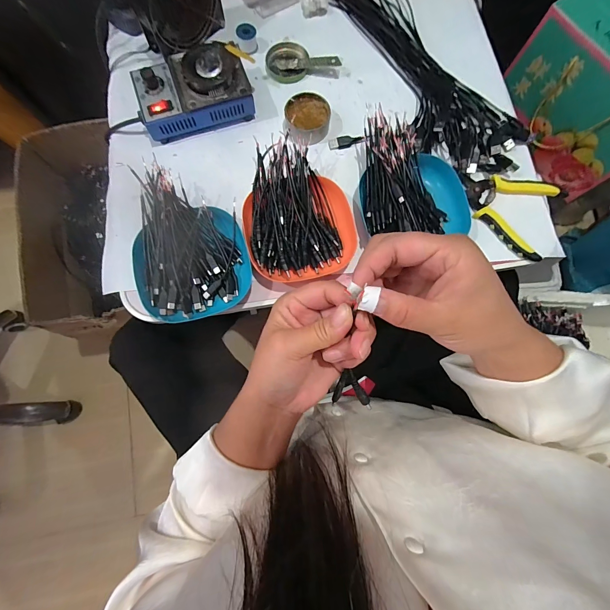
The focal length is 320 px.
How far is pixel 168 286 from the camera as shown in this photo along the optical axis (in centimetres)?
38.8

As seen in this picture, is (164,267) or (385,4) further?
(385,4)

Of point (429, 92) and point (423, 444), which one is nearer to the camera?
point (423, 444)

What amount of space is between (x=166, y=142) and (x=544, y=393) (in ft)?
1.75

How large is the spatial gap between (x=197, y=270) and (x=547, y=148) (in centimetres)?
82.6

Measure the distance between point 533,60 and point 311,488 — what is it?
88.6 cm

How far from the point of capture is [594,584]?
15.4 centimetres

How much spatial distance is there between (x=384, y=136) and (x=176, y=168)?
0.943 ft

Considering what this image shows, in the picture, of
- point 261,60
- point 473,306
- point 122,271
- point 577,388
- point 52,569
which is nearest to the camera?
point 473,306

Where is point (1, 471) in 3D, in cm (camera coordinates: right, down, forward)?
(-78.4, 43.0, 81.6)

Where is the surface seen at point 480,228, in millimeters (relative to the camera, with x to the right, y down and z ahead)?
(244, -106, 439)

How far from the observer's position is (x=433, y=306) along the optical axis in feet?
0.67

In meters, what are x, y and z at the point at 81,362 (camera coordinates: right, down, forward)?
(-0.633, 0.163, 0.895)

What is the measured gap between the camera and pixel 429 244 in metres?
0.20

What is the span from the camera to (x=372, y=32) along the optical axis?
19.57 inches

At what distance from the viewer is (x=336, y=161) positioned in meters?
0.46

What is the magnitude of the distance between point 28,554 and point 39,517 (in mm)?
80

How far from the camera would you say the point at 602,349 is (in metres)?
0.74

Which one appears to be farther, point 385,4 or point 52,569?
point 52,569

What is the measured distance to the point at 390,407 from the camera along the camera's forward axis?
34.6 centimetres

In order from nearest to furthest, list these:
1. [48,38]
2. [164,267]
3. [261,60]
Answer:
[164,267]
[261,60]
[48,38]

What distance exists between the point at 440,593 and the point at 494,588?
27 mm

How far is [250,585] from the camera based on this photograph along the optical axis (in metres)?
0.19
